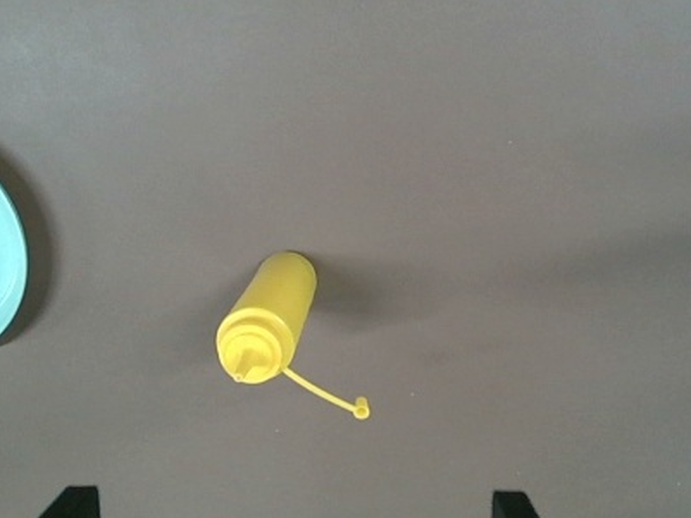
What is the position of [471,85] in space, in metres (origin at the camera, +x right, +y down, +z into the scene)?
(0.091, -0.126, 0.484)

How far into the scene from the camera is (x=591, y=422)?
1.825ft

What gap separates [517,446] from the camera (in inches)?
22.33

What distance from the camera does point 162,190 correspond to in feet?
1.71

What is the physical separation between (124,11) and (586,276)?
401mm

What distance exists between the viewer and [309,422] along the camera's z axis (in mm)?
573

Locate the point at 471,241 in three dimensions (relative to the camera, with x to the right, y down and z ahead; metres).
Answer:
(0.097, -0.013, 0.517)

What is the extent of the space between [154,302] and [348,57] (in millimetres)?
251

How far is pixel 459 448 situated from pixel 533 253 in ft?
0.60

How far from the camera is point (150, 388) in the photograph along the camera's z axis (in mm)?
573

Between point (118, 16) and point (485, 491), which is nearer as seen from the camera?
point (118, 16)

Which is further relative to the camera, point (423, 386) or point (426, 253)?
point (423, 386)

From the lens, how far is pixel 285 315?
16.84 inches

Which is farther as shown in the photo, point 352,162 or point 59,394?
point 59,394

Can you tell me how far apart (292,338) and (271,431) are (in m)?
0.19

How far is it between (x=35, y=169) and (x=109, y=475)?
0.28m

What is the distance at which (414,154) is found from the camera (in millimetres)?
500

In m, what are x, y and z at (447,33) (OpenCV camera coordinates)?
(0.072, -0.161, 0.475)

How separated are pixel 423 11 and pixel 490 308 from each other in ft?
0.76

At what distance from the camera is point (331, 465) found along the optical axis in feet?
1.92

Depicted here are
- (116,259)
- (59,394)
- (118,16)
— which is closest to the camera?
(118,16)

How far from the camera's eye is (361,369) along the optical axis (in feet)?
1.82

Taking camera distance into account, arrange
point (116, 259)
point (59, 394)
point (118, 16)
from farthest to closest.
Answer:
point (59, 394) > point (116, 259) > point (118, 16)
